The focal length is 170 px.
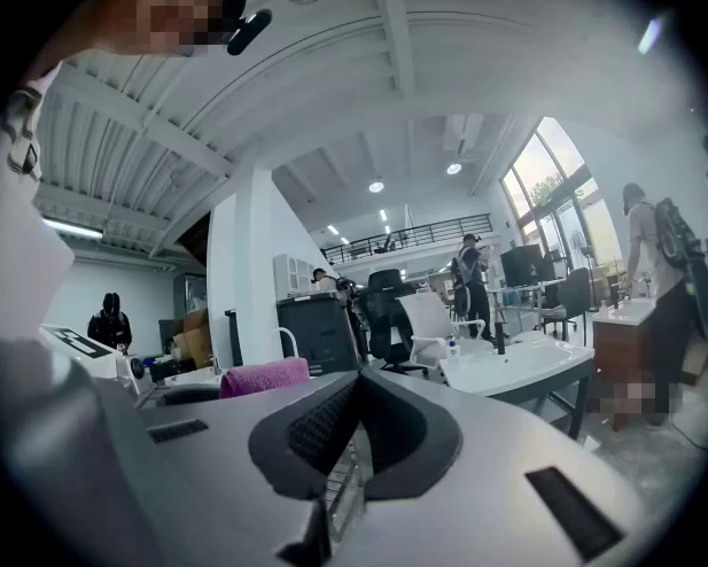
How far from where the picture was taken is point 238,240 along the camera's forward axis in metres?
1.216

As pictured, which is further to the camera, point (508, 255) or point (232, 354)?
point (508, 255)

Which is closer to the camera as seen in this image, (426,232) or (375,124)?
(375,124)

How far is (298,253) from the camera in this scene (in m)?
3.538

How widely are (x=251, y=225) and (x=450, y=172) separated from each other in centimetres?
643.0

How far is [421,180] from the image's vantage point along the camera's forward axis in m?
5.919

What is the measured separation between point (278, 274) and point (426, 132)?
5.593 m

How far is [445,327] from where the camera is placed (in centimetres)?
137.7

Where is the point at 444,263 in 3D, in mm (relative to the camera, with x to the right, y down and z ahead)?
(3425, -765, 6096)

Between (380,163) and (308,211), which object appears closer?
(380,163)

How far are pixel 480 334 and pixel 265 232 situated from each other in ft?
6.439

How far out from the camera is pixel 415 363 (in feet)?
4.006

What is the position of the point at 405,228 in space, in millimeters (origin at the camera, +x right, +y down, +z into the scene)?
(1935, -2053, 6214)

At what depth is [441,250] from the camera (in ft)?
19.082

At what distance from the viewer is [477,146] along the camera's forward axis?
3894mm

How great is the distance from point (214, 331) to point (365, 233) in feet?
19.999

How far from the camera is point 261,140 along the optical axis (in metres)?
1.318

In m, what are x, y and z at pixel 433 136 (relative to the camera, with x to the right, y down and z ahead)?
(2.368, -4.464, 4.032)

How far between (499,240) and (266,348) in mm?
7481

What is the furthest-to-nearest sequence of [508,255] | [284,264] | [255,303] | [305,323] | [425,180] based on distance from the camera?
1. [425,180]
2. [284,264]
3. [508,255]
4. [305,323]
5. [255,303]

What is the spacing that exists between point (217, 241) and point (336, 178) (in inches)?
205.06

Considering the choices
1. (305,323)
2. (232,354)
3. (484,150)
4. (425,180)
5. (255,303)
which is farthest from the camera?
(425,180)

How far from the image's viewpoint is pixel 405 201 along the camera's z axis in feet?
20.267
